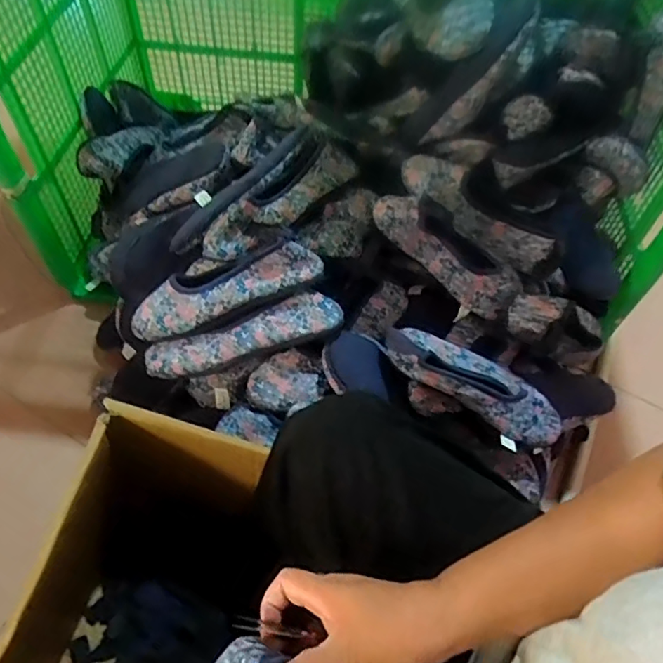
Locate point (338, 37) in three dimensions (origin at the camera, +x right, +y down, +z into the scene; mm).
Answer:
(14, -562, 1068)

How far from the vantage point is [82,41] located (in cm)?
102.9

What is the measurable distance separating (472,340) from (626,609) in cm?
53.1

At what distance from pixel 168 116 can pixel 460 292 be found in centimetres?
79.2

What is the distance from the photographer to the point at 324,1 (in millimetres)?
1047

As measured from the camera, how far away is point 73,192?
3.458 feet

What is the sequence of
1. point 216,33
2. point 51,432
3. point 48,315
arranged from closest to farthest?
point 51,432
point 48,315
point 216,33

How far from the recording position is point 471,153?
0.891 metres

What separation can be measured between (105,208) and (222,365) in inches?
20.04

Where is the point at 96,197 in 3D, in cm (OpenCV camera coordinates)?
(-47.1, -26.9, 112.1)

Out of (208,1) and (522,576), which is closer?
(522,576)

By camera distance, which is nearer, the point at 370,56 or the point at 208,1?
the point at 370,56

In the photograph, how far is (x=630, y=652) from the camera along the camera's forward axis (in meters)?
0.281

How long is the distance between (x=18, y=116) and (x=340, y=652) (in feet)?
2.941

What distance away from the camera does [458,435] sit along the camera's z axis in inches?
31.08

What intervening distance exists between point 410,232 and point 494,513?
1.340 ft

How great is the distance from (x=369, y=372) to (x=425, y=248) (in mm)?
196

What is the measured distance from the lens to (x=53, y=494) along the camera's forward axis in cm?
91.0

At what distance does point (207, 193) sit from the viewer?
879mm

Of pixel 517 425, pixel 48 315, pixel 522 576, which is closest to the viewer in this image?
pixel 522 576

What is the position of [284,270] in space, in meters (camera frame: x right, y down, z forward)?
(-0.060, -0.078, 0.717)

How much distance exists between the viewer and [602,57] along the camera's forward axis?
0.860 metres

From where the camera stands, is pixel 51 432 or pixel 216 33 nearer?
pixel 51 432
